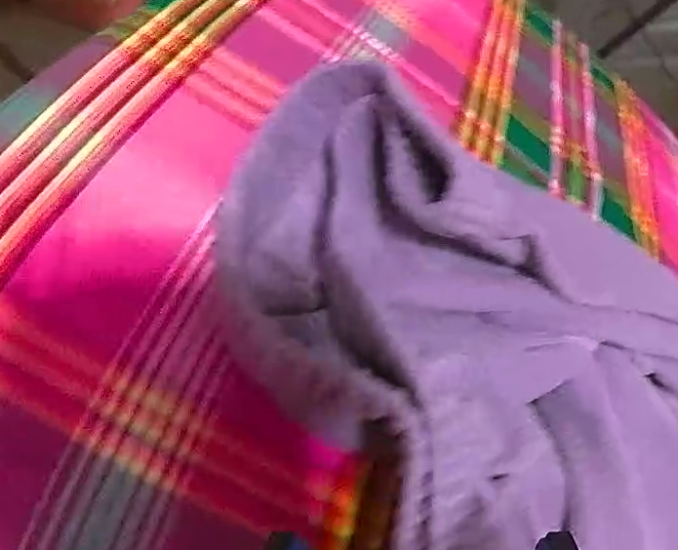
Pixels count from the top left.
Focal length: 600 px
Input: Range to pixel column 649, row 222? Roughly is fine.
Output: 0.38 m
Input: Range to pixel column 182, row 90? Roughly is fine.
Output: 0.22 m
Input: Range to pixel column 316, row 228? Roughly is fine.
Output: 0.20 m
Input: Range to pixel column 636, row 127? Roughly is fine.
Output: 0.46 m
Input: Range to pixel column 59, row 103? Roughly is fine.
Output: 0.19 m
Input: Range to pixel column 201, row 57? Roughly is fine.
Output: 0.23 m
